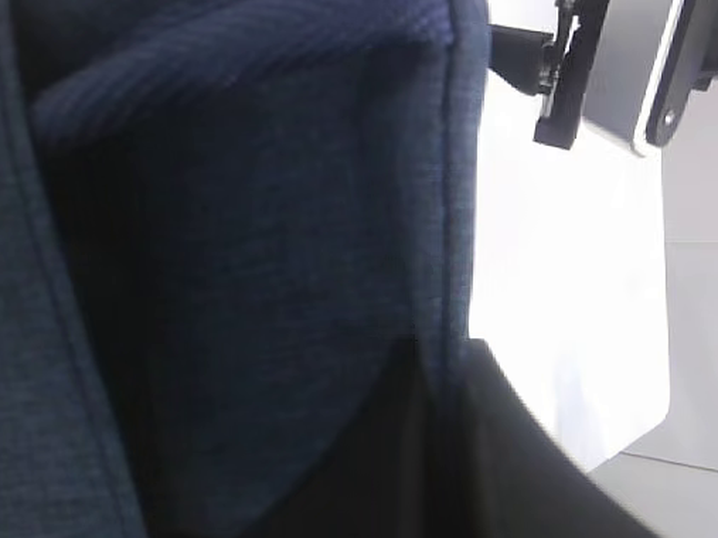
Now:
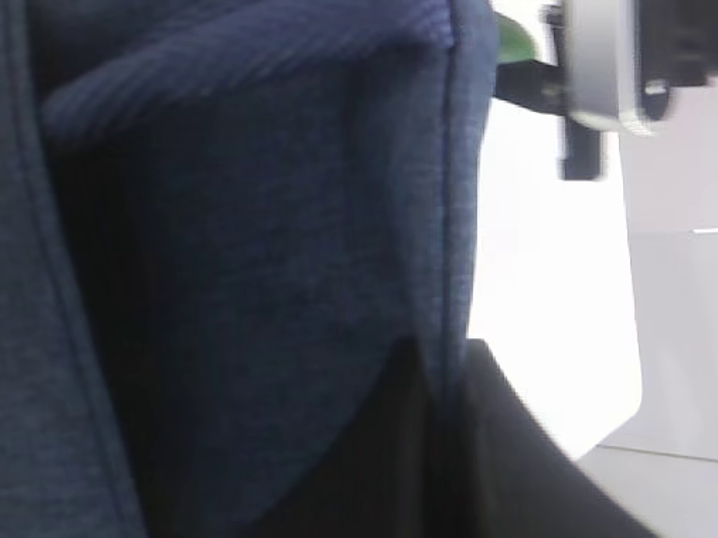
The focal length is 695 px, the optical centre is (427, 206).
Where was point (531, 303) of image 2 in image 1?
[564, 307]
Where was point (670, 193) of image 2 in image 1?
[707, 202]
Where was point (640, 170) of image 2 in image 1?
[678, 178]
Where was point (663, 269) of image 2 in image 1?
[696, 279]
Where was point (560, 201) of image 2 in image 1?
[597, 206]
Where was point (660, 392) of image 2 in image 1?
[686, 404]
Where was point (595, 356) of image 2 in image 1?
[625, 363]
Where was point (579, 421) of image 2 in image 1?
[606, 428]
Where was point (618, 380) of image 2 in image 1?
[646, 389]
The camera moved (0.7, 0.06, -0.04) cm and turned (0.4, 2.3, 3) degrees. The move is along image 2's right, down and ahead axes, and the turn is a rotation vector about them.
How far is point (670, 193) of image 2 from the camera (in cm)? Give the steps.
Same point in image 1: (707, 202)
Lens distortion: small
With the camera's turn undone = (707, 202) rotated by (-0.4, -2.3, -3) degrees = (675, 193)
Disparity in x = 675 − 670 = 5 px, too small to triangulate
Depth ≈ 118.5 cm
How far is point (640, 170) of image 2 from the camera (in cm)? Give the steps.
Same point in image 1: (678, 178)
Lens distortion: small
With the camera's turn undone = (678, 178) rotated by (-0.4, -2.3, -3) degrees = (645, 171)
Disparity in x = 645 − 640 = 5 px, too small to triangulate
Depth ≈ 121.3 cm
